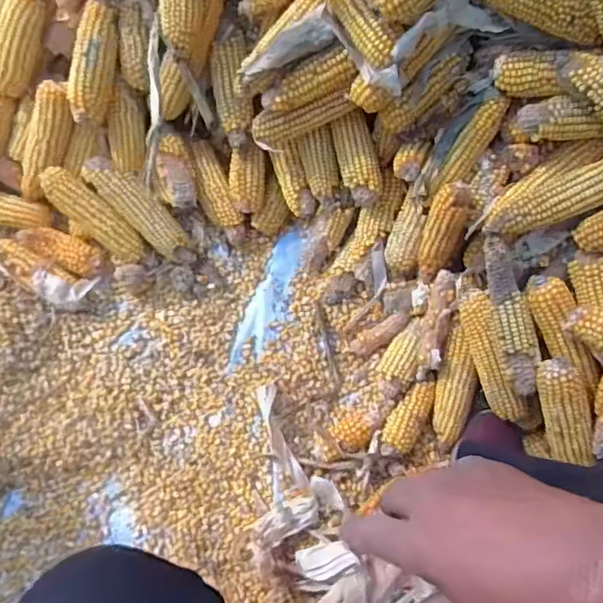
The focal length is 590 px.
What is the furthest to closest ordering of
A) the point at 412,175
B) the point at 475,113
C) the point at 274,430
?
the point at 274,430 > the point at 412,175 > the point at 475,113

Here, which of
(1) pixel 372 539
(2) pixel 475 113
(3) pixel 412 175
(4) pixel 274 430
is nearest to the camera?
(1) pixel 372 539

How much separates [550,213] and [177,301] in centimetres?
52.5

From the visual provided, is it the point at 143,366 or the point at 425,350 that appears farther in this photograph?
the point at 143,366

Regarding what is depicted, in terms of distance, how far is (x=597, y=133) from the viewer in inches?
23.12

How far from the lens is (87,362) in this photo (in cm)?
87.2

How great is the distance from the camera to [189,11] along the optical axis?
0.708 metres

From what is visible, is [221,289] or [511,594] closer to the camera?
[511,594]

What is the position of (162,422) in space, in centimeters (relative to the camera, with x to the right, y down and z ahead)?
(-18.8, 16.6, 84.5)

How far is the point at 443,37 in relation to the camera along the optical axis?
0.625 metres

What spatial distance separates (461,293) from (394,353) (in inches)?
5.50

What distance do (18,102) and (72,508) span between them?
0.549m

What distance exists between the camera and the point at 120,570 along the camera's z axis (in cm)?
45.5

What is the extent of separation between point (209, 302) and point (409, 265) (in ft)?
0.977

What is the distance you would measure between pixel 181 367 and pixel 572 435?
525mm

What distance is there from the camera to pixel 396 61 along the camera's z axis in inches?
23.81

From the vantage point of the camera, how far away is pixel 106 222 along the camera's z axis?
84.3cm

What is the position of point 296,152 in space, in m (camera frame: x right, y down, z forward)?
(-0.005, -0.203, 0.810)

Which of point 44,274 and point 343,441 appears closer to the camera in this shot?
point 343,441

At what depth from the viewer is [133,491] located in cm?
82.5

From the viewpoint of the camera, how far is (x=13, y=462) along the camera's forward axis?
0.819 meters

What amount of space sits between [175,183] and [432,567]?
659 mm

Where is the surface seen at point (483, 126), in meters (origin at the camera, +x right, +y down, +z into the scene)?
(0.209, -0.201, 0.657)
